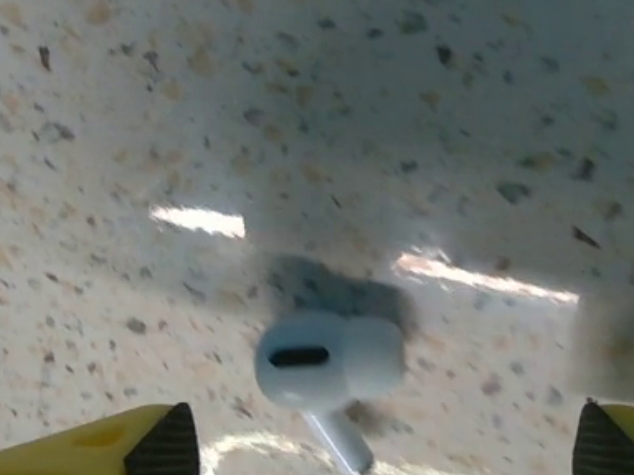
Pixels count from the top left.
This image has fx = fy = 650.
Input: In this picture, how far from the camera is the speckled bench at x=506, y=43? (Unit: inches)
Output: The camera is 3.0 inches from the speckled bench at x=506, y=43.
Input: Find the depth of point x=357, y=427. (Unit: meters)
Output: Around 0.115 meters.
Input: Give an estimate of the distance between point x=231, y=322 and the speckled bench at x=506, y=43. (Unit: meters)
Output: It comes to 0.064 meters.
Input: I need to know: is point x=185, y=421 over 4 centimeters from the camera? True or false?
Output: True
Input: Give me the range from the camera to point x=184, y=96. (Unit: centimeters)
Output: The camera is 9.4 centimeters from point x=184, y=96.
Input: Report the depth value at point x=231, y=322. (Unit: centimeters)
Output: 11.2 centimeters.
